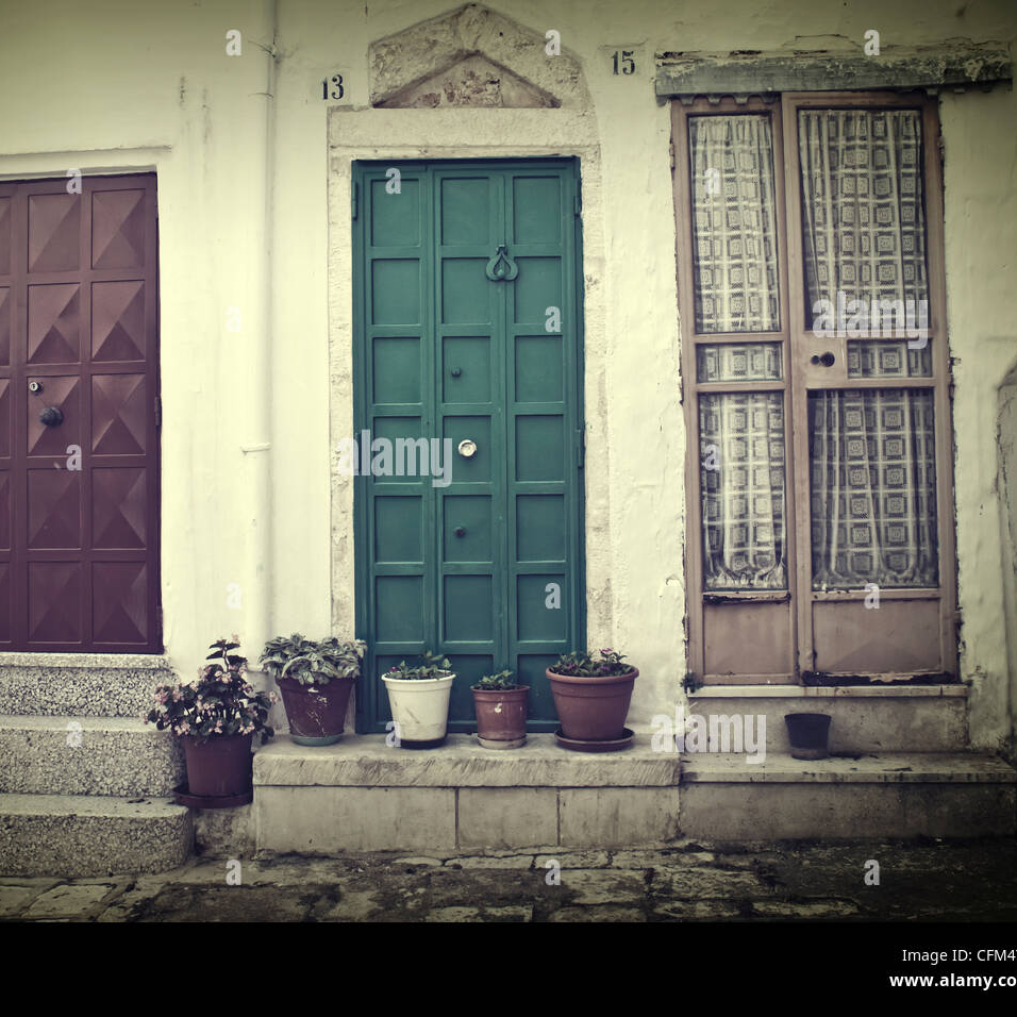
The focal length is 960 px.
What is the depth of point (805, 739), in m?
4.648
